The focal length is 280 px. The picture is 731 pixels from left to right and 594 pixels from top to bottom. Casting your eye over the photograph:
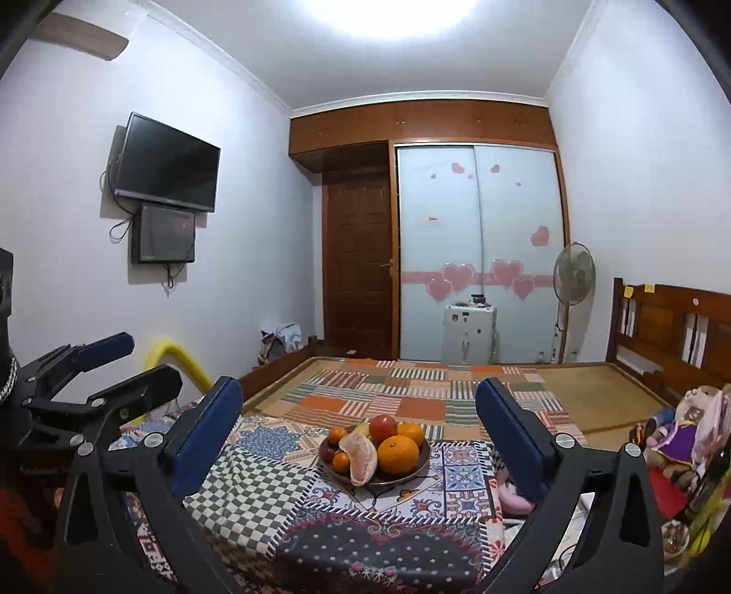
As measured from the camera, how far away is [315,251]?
322.3 centimetres

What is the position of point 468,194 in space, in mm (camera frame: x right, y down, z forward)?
(935, -922, 2135)

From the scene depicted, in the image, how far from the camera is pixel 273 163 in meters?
2.291

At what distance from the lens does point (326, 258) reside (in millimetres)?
3190

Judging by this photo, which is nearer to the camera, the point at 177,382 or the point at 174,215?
the point at 177,382

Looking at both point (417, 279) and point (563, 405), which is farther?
point (417, 279)

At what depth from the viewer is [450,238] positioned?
2.226 m

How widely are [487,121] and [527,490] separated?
109.42 inches

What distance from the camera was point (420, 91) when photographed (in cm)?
205.2

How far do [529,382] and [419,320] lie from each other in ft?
4.192

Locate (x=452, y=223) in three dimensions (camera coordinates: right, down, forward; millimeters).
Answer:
(796, -668, 2207)

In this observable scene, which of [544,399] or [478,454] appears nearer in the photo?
[478,454]

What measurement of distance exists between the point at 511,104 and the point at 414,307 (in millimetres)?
2186

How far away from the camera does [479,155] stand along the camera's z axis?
6.732 ft

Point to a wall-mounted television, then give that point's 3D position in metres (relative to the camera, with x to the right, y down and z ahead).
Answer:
(167, 163), at (-1.000, -0.737, 1.106)

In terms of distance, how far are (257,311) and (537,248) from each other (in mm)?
2380

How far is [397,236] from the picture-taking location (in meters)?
2.327

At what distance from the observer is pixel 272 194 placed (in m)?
2.310
